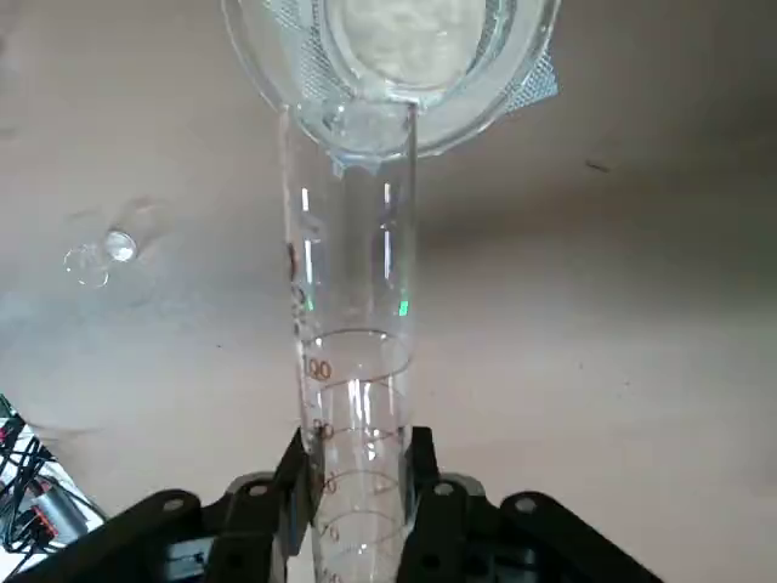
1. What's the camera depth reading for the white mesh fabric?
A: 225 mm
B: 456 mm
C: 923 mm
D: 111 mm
A: 225 mm
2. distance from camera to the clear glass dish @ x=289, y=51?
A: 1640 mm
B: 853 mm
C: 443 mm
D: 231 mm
D: 231 mm
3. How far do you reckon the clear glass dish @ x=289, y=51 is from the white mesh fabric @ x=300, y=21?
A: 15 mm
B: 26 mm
A: 15 mm
